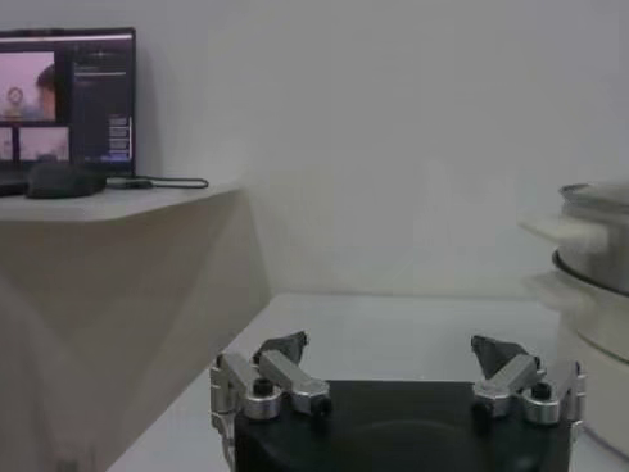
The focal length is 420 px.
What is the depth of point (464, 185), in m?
0.710
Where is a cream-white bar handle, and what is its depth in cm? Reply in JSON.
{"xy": [582, 236], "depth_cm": 35.6}
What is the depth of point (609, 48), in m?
0.638
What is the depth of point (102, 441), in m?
0.914
